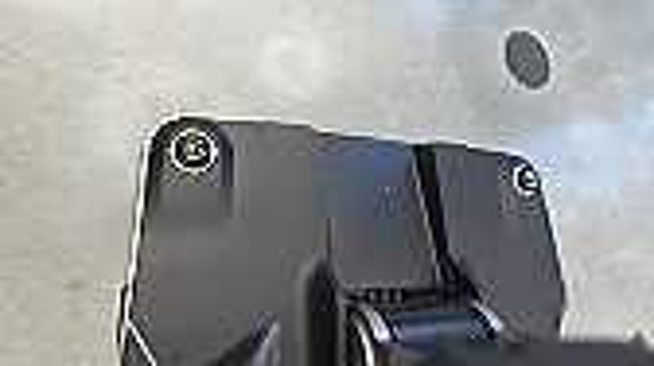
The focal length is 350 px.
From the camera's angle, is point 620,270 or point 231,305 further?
point 620,270

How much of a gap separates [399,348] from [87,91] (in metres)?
0.720

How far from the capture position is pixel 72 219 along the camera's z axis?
2.113ft

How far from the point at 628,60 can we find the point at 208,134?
1582mm

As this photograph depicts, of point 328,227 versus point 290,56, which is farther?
point 290,56

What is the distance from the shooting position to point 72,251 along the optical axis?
636 millimetres

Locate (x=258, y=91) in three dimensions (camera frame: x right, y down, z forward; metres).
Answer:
(-0.154, -0.208, 0.800)

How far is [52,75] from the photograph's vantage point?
0.671 meters

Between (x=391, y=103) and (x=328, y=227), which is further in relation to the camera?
(x=391, y=103)

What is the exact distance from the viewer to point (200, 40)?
2.536 ft

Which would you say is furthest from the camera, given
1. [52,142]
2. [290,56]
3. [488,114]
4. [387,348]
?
[488,114]

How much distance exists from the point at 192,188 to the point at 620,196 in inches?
53.32

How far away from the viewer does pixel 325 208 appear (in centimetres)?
47.5

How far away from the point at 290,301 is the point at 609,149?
1275mm

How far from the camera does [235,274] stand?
415 mm

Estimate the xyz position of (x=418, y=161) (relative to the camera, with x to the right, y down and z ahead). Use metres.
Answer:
(0.156, -0.037, 0.602)

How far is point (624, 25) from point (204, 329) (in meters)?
1.750

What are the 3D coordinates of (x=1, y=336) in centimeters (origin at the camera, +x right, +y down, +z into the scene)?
(-54.0, 25.6, 58.6)

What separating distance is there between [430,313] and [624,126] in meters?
1.283

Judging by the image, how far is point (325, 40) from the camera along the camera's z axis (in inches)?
35.07

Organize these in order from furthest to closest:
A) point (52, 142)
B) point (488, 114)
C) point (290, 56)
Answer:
1. point (488, 114)
2. point (290, 56)
3. point (52, 142)

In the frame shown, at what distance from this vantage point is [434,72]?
98.2 centimetres

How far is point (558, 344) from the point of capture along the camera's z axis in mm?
210
